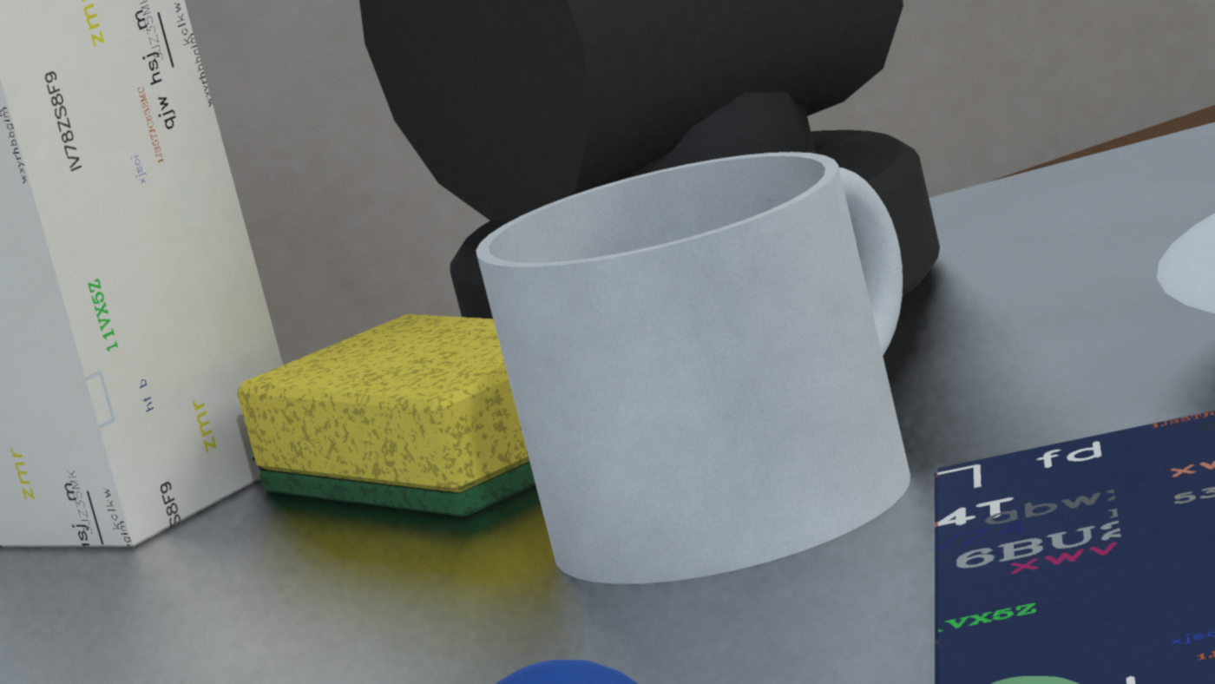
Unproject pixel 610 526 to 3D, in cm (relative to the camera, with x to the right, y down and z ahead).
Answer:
(0.1, 4.2, 87.2)

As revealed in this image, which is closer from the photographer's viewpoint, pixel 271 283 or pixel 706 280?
pixel 706 280

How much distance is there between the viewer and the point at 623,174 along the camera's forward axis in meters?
1.052

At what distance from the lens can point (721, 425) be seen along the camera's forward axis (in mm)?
858

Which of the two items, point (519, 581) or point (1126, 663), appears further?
point (519, 581)

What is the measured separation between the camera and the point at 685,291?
0.851 m

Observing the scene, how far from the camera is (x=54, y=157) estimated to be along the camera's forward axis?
0.993 metres

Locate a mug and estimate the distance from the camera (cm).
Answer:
(703,364), 85.4 cm

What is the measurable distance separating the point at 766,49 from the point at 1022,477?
256 millimetres

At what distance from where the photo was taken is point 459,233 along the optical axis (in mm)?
3913

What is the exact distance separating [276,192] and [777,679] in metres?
3.074

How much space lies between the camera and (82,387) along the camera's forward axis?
3.284 ft

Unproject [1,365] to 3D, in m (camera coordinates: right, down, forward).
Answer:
(-0.160, 0.006, 1.018)

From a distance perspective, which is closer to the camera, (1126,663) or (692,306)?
(1126,663)

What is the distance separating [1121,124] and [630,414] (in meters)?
3.390

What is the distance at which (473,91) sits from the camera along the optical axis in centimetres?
106.0

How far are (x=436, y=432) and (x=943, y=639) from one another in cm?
24.5

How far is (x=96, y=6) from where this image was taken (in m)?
1.007
